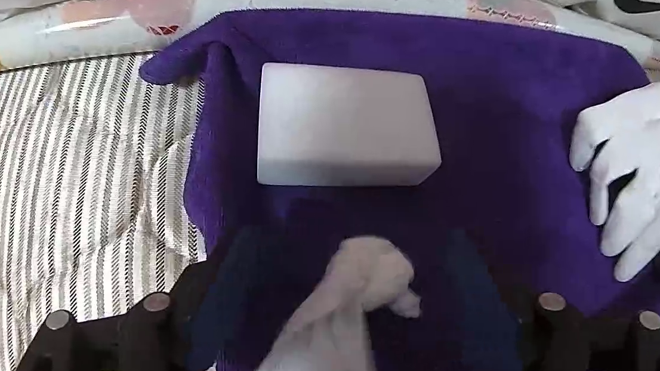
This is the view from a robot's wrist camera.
In the frame, is the purple towel at x=509, y=102 to the right or to the left of the white sponge block at x=345, y=132? right
To bring the purple towel at x=509, y=102 to the knotted white cloth at x=348, y=322, is the motion to the right or to the left in the image? left
Does the white sponge block at x=345, y=132 need to move down or up in the image so that it reaches the knotted white cloth at x=348, y=322? down
Does the white sponge block at x=345, y=132 measure narrower than 2.2 cm? No
